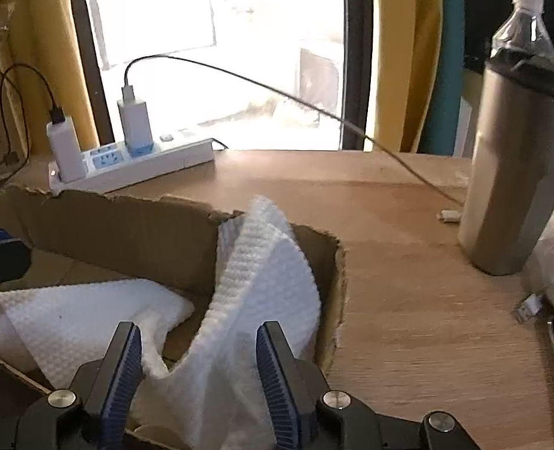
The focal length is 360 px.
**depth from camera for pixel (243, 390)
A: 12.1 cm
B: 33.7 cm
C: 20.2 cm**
A

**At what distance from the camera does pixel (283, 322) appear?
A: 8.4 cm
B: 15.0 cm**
B

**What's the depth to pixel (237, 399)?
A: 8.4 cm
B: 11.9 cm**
B

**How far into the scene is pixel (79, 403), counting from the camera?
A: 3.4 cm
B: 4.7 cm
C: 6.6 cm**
C

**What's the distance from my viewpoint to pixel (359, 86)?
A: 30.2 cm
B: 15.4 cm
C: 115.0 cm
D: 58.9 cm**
C

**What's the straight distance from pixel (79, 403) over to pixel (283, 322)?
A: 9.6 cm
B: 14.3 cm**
A

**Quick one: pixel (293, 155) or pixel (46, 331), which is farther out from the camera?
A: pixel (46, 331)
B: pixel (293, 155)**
B

